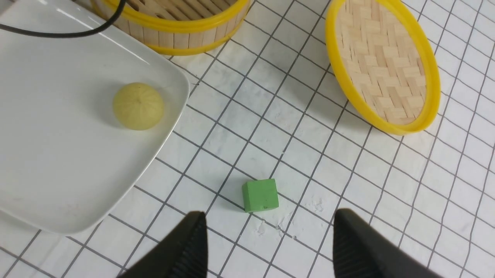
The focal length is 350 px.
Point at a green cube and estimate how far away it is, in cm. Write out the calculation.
Position in the image: (260, 195)
Endpoints: (243, 198), (277, 193)
Size in the image = √((277 − 243)² + (198 − 193)²) = 34 px
Physical size ≈ 4.2 cm
Distance = focal length × physical size / size in the image = 350 × 4.2 / 34 = 43.2 cm
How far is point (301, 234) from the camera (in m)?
0.439
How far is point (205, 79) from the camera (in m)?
0.476
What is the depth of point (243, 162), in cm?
45.2
